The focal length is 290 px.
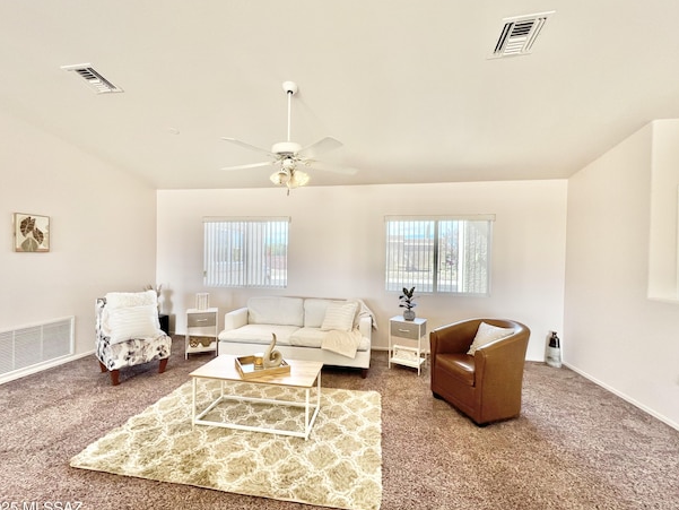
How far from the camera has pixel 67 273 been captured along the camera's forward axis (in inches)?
146

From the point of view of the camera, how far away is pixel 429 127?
10.1 ft

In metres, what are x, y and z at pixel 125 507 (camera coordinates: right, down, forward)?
(-1.24, 1.46, 1.59)

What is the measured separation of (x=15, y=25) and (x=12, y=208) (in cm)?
201

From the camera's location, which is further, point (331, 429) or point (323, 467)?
point (331, 429)

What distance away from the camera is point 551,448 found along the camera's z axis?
2240 millimetres

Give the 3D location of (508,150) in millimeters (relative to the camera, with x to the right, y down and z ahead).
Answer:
(1998, -1225, 3467)

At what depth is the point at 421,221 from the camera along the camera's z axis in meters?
4.42

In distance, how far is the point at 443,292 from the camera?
4370 mm

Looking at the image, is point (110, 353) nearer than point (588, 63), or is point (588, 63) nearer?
point (588, 63)

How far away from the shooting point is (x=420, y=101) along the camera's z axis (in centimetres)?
270

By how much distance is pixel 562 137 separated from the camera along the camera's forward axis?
3.15m

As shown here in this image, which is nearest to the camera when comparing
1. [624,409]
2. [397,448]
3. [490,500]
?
[490,500]

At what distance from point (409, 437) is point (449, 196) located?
333 cm

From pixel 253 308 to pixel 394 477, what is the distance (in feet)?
9.92

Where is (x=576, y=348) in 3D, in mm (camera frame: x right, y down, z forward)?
(3099, 1233, 3799)

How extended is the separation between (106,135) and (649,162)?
19.2 feet

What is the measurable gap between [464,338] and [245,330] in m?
2.72

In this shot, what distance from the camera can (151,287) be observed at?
4878 mm

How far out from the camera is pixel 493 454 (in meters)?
2.15

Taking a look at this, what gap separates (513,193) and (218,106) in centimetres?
401

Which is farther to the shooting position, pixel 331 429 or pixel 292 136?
pixel 292 136

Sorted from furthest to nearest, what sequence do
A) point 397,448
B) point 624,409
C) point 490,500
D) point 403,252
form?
point 403,252, point 624,409, point 397,448, point 490,500
